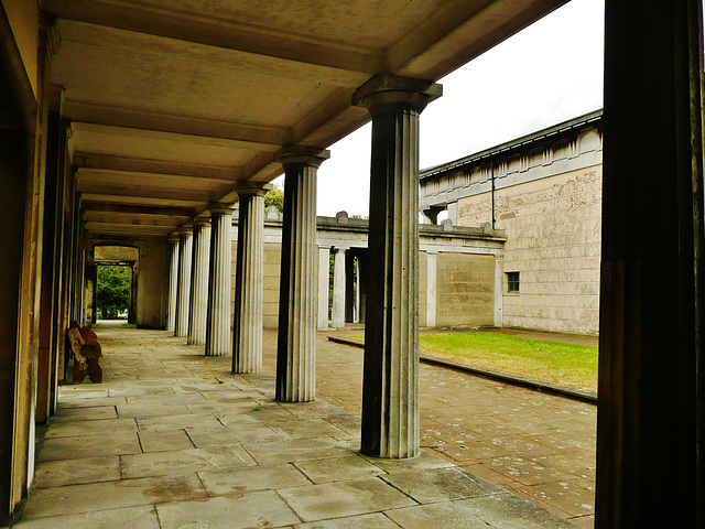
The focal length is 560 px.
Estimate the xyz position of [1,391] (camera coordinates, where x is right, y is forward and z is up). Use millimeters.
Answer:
(-2555, 4059, -926)

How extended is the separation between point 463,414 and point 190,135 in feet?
18.4

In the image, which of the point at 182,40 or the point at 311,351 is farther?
the point at 311,351

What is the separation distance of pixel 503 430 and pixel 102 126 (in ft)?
22.4

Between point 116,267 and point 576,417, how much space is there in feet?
126

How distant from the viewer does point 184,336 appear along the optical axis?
19250mm

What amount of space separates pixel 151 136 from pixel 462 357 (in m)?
9.22

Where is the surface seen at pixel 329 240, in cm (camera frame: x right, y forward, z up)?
(-97, 2406, 102)

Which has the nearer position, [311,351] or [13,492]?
[13,492]

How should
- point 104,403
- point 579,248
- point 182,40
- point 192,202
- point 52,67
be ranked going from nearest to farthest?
point 182,40 < point 52,67 < point 104,403 < point 192,202 < point 579,248

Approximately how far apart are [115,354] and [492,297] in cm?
1888

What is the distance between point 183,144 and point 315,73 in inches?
178

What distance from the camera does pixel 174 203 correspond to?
15422 mm

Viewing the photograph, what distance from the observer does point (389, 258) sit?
18.6ft

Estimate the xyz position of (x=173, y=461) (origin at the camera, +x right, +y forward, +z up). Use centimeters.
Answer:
(-171, 533, -188)

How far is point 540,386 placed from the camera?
31.8ft

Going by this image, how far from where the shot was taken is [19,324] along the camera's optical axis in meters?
4.17

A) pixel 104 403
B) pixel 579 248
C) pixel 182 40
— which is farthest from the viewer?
pixel 579 248

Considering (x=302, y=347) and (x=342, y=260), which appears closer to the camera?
(x=302, y=347)

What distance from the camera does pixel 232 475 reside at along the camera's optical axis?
4926mm

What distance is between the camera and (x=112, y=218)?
18.5 metres

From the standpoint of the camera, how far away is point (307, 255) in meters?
8.45

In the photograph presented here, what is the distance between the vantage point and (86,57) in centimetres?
588
